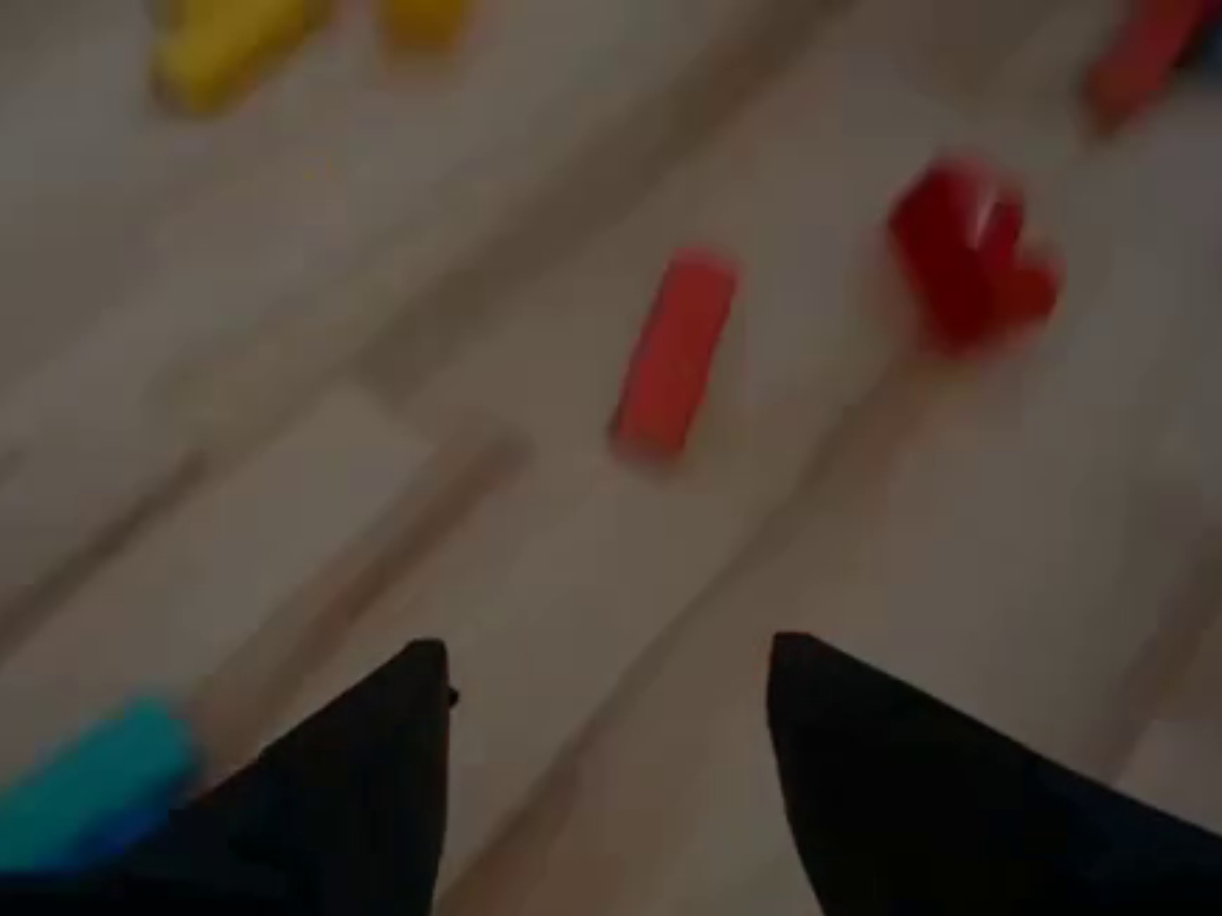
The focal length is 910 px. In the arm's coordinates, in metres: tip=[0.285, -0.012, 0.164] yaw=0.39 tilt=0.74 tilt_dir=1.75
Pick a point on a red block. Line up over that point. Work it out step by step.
Red block: at (681, 335)
Spot straight below the gripper: (465, 787)
Error right in the image ≈ 0.068 m
Error up in the image ≈ 0.146 m
Image right, in the arm's axes = (cos(yaw), sin(yaw)) = (cos(0.39), sin(0.39)) = (0.925, 0.380)
Image up, in the arm's axes = (-sin(yaw), cos(yaw)) = (-0.380, 0.925)
Move = error right × image right + error up × image up = 0.068 × (0.925, 0.380) + 0.146 × (-0.380, 0.925) = (0.007, 0.161) m
Goal = tip + move = (0.285, -0.012) + (0.007, 0.161) = (0.292, 0.149) m
Distance to move = √(0.007² + 0.161²) = 0.161 m
Lined up to begin with (within 0.02 m)? 0.161 ≥ 0.02, so no
